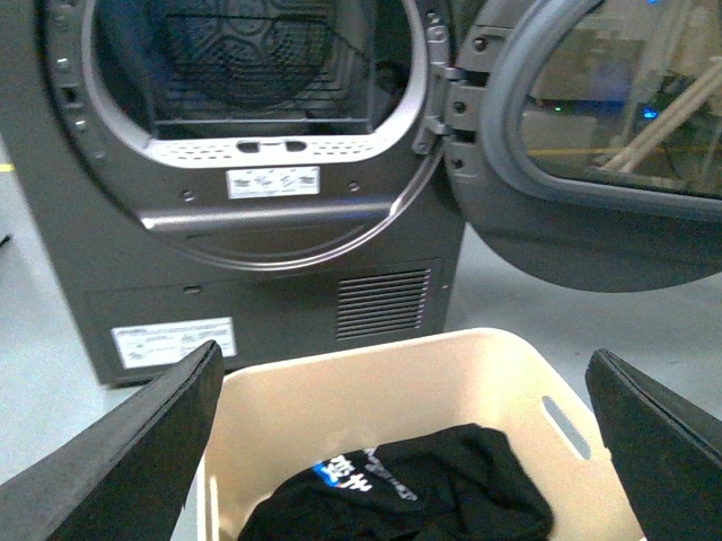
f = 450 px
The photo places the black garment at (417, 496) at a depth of 462mm.
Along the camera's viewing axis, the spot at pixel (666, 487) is 77mm out.
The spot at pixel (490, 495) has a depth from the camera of 462mm.
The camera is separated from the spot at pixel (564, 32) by 438mm.
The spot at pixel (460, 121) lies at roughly 517mm from the camera.
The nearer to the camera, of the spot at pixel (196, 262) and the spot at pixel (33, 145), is the spot at pixel (33, 145).
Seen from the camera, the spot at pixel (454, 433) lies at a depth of 519mm.
